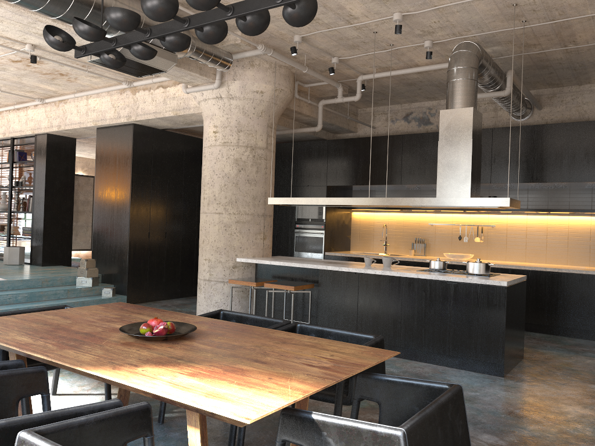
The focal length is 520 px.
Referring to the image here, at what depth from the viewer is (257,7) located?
2.58 m

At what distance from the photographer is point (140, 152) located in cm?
868

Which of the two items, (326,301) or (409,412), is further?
(326,301)

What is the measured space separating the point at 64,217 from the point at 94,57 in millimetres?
5805

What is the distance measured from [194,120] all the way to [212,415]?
6817 mm

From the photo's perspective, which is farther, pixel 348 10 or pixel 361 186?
pixel 361 186

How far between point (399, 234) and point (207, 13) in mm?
7479

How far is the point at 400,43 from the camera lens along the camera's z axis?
6559 millimetres

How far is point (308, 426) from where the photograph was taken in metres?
1.98

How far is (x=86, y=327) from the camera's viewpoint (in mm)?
3156

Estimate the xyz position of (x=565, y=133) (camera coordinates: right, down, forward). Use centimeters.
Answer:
(378, -127, 728)

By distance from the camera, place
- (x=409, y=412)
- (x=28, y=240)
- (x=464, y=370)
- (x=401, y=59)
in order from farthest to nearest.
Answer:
(x=28, y=240), (x=401, y=59), (x=464, y=370), (x=409, y=412)

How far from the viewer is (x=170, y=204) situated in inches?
364

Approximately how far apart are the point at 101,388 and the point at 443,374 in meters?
3.19

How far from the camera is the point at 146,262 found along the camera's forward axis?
8853 mm

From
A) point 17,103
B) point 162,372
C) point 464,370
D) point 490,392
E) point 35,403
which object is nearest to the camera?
point 162,372

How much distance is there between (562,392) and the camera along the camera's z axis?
468 cm

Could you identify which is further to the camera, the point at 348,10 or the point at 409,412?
the point at 348,10

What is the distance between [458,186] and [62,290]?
6038 millimetres

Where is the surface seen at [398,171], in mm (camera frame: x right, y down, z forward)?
(1700, -877, 8690)

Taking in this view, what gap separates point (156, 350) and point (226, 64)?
4.42 m

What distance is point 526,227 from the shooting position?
848cm

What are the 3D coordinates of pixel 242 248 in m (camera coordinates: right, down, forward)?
(-0.77, 0.36, 7.18)
